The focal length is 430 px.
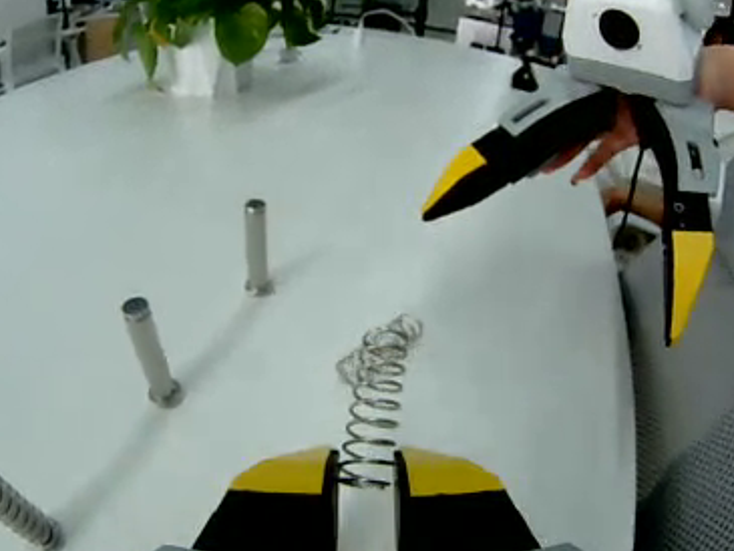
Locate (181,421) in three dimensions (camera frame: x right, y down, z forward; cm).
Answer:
(-8.5, 6.8, 17.5)

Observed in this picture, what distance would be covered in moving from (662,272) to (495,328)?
151 mm

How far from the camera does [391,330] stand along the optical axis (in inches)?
8.99

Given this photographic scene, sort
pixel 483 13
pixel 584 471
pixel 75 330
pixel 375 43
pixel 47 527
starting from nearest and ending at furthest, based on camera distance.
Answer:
1. pixel 47 527
2. pixel 584 471
3. pixel 75 330
4. pixel 375 43
5. pixel 483 13

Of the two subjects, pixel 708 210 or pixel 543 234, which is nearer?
pixel 708 210

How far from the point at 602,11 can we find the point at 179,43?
56.2 cm

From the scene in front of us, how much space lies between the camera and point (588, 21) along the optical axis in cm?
16.2

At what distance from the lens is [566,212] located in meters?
0.39

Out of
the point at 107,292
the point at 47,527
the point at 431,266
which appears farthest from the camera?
the point at 431,266

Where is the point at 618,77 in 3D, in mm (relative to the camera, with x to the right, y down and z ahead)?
(133, -103, 177)

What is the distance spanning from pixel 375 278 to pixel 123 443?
17.8 cm

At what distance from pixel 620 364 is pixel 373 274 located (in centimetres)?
17.2

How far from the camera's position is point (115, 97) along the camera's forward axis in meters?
0.58

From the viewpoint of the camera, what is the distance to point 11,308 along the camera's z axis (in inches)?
8.12

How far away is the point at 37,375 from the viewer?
0.574 ft

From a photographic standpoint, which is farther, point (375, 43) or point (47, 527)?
point (375, 43)

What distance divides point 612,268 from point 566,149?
0.14m

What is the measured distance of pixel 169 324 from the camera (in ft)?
0.72

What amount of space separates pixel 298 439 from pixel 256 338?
0.07 metres

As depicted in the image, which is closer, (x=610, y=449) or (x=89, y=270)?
(x=610, y=449)

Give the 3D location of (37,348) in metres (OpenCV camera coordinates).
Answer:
(-0.188, 0.043, 0.188)

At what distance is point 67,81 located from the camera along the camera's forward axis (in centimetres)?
71.9

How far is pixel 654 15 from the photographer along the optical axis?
137 millimetres
